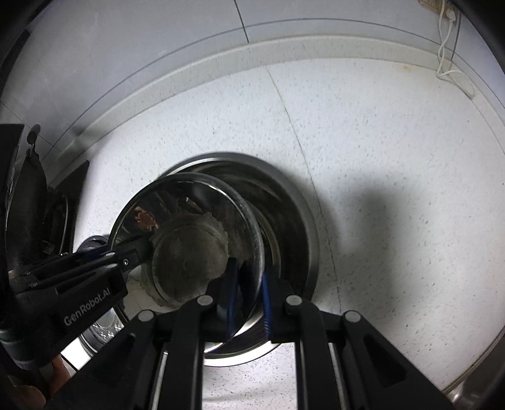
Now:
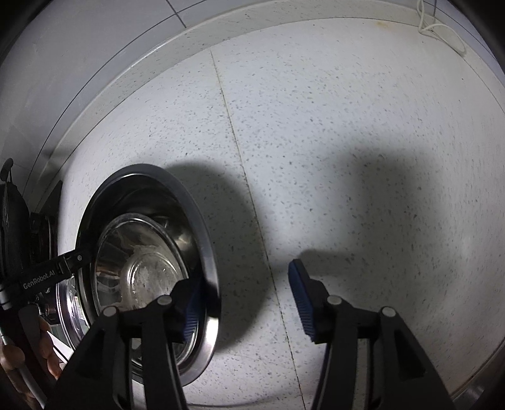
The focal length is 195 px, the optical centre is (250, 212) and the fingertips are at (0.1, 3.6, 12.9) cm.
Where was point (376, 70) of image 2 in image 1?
[402, 112]
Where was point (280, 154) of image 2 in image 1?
[337, 168]
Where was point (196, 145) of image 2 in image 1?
[266, 149]
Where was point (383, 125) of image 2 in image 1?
[407, 157]
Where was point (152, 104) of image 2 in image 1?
[211, 105]
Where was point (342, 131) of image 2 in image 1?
[380, 157]
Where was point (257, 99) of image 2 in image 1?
[316, 122]
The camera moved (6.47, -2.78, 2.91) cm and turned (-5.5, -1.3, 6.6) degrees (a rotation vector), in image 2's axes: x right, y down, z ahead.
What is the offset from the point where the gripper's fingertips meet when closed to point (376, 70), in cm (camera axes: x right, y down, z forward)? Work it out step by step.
Match in image 1: (402, 112)
Lens distortion: too large to triangulate
Estimated depth ≈ 13.9 cm
Right of the camera ≈ 14.2 cm
Down from the camera ≈ -16.0 cm
From the fingertips = (right, down, depth) − fingertips = (14.2, -16.0, 13.9) − (0.1, 3.6, 12.9) = (14.1, -19.6, 1.0) cm
Between the fingers? no
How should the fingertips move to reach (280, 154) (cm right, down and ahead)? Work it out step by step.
Match in image 1: (337, 168)
Lens distortion: too large to triangulate
Estimated depth ≈ 14.7 cm
Right of the camera ≈ 2.3 cm
Down from the camera ≈ -4.6 cm
From the fingertips = (right, down, depth) − fingertips = (2.3, -4.6, 14.7) − (0.1, 3.6, 12.9) = (2.2, -8.2, 1.8) cm
Between the fingers? no
